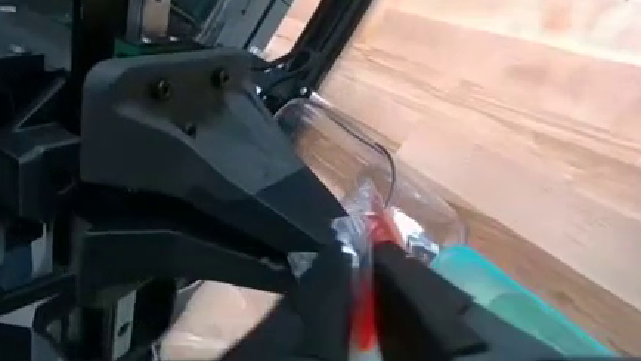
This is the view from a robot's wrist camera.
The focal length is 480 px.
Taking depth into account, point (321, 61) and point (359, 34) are 55 mm apart.
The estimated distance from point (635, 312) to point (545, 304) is 49 mm.
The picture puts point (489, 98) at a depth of 389 mm.
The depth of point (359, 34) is 559 mm.
